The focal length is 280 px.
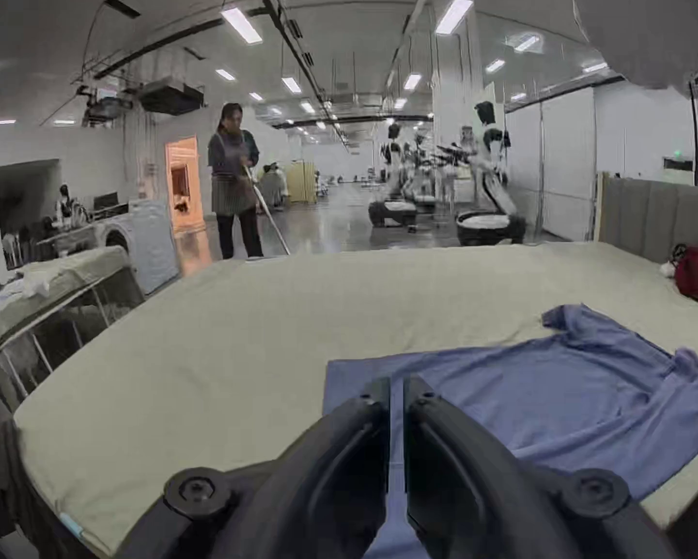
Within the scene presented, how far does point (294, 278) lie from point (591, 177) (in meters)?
2.949

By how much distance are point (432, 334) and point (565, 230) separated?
10.306 feet

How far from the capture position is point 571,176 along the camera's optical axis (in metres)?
2.222

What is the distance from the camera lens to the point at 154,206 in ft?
7.272

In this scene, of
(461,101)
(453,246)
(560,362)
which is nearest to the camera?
(560,362)

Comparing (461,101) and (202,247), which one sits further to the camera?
(461,101)

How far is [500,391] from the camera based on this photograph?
33.9 centimetres

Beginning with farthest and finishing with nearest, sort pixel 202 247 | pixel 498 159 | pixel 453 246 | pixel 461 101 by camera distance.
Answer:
pixel 461 101, pixel 202 247, pixel 453 246, pixel 498 159

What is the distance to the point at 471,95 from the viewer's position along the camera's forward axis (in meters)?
4.757

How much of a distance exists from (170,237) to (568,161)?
4420 millimetres

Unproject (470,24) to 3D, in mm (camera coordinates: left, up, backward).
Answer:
(-2515, 5883, -4046)

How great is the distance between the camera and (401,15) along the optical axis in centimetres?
453.6

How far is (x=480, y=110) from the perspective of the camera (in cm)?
219.3

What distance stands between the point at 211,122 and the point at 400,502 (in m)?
7.865

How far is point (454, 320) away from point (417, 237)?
2.862m

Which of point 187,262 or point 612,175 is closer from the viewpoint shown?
point 612,175

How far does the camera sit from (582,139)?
6.193 ft

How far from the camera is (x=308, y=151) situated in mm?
7280

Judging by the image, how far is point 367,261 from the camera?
103.3 cm

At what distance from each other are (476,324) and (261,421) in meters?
0.442

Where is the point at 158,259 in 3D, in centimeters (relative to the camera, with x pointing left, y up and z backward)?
(187.2, 15.3, -231.4)

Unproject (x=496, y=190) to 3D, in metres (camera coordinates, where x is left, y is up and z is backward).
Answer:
(-1.469, 0.896, -2.393)
